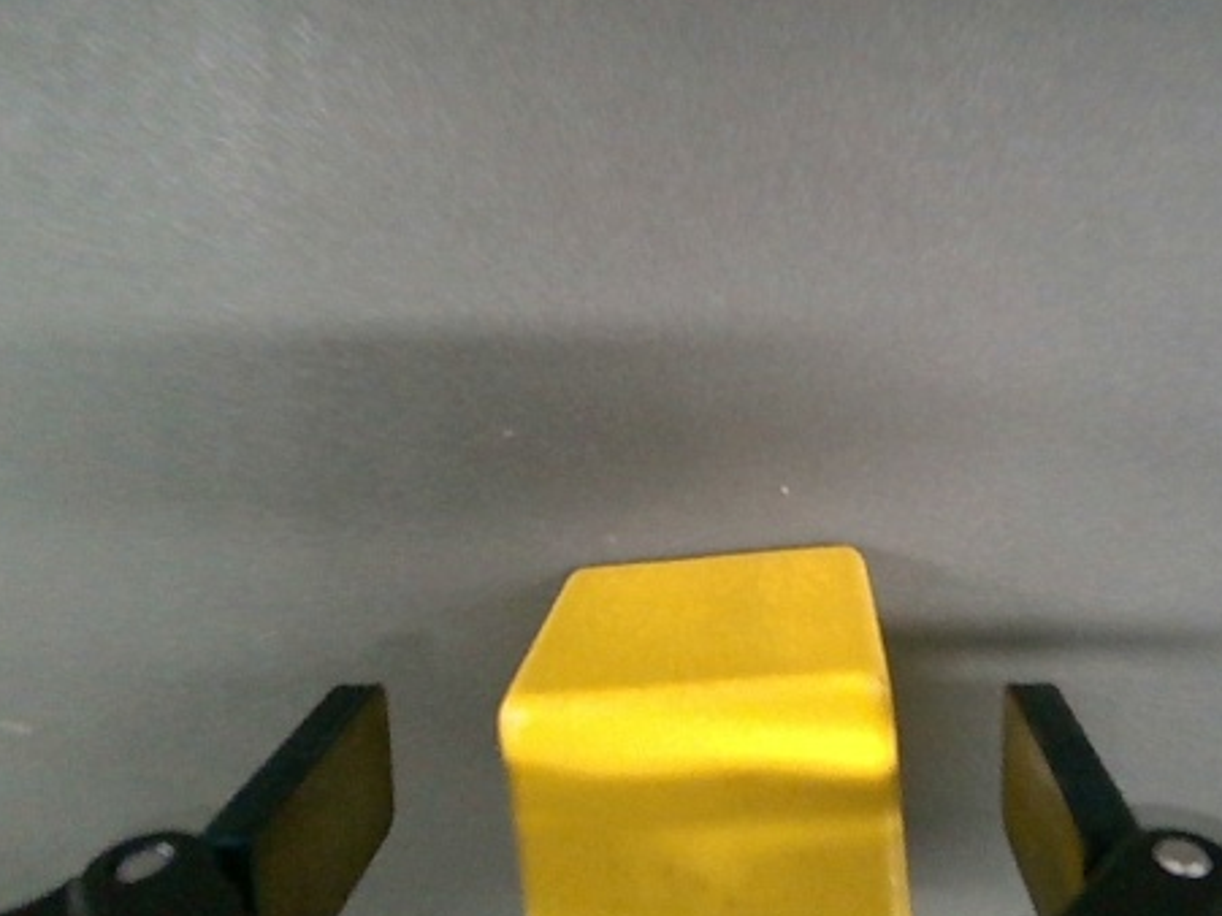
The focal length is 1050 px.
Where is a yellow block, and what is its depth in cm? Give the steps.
Pixel: (697, 711)
Edge pixels: (514, 799), (895, 769)
Size in the image = sqrt((895 - 514)^2 + (799 - 769)^2) = 382 px
Physical size ≈ 4.3 cm
Depth = focal length * physical size / size in the image = 1050 * 4.3 / 382 = 11.8 cm
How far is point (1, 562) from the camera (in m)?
0.179
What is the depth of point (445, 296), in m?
0.173
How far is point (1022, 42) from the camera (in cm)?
16.7
